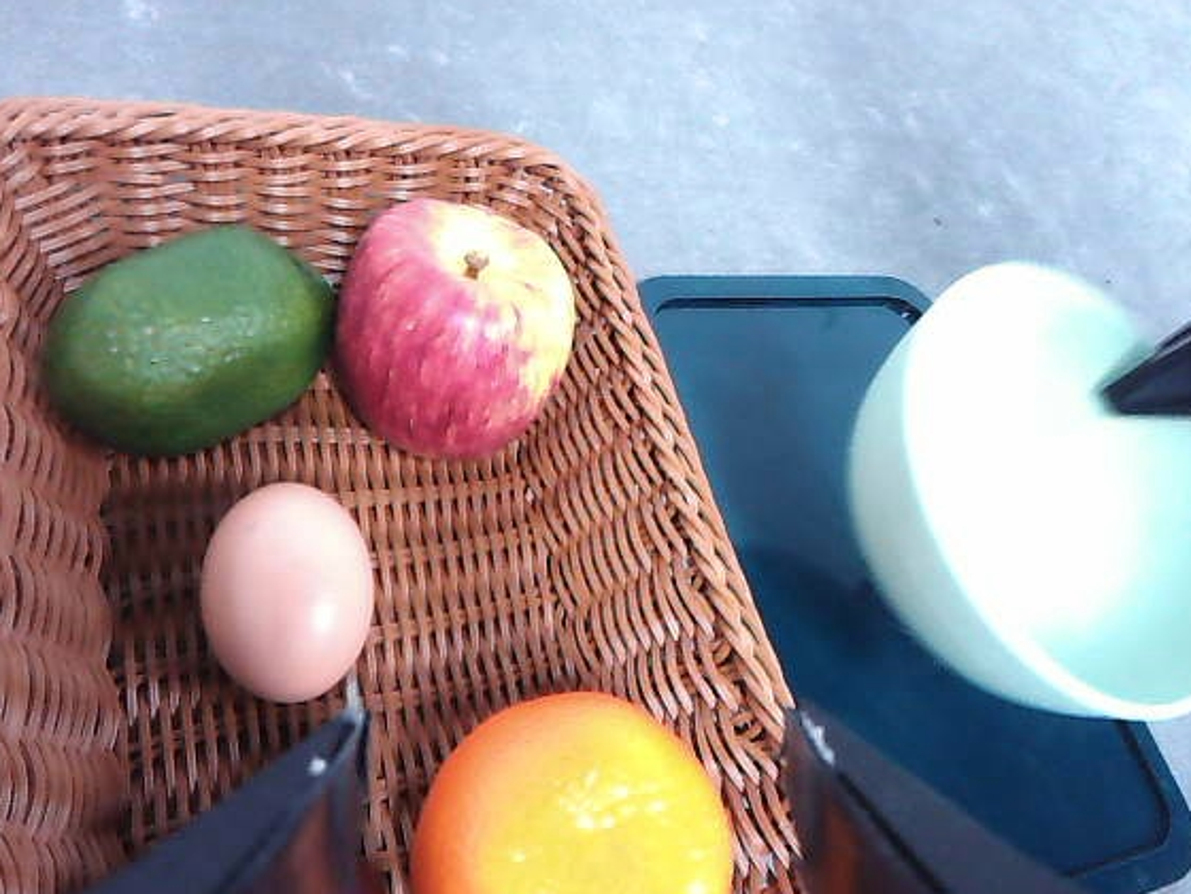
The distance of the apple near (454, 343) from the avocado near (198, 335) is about 6.7 centimetres.
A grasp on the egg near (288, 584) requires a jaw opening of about 4.3 centimetres.
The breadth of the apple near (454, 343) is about 6.6 centimetres.
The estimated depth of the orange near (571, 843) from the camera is 21.9 centimetres.
